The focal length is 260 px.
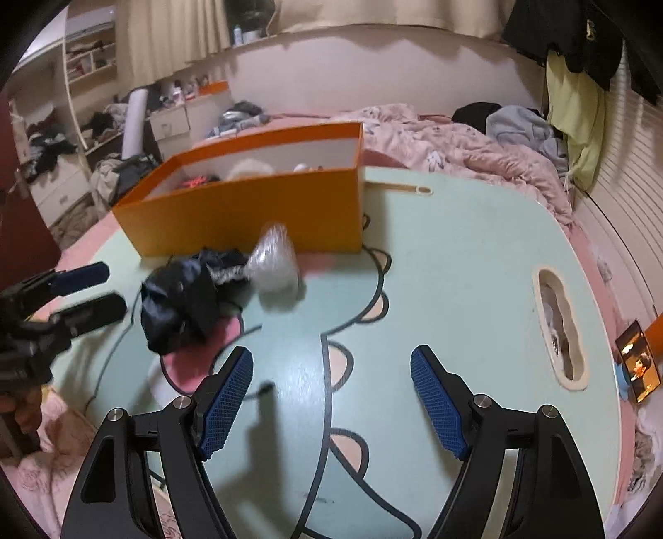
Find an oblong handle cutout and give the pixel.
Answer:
(564, 332)

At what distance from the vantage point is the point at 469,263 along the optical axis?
0.557 ft

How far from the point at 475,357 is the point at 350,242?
0.113m

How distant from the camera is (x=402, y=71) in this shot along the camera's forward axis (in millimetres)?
932

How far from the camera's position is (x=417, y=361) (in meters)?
0.107

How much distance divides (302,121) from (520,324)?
141.9 centimetres

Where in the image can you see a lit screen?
[638, 361]

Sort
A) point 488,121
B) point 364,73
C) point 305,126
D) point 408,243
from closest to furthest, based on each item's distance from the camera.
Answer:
point 408,243
point 305,126
point 488,121
point 364,73

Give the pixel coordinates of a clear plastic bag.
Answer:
(276,261)

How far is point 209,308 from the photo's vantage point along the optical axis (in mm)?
142

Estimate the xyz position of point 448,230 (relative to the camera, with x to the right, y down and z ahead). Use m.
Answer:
(0.099, -0.043, 0.196)

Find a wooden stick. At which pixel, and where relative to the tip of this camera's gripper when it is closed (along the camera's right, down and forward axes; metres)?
(398, 189), offset (0.068, -0.133, 0.118)

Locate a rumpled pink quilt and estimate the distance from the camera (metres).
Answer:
[456, 141], 0.764 metres

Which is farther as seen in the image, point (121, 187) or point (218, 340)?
point (121, 187)

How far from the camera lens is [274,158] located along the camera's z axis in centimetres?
25.3

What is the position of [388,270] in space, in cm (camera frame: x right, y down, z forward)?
(4.0, -0.7, 17.3)

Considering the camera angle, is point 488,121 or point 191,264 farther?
point 488,121

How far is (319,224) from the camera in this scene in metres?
0.169

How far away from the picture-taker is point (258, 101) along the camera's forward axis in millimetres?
1290

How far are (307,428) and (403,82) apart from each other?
1.452 m

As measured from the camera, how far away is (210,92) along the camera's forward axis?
1121 mm

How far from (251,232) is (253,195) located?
0.033 m
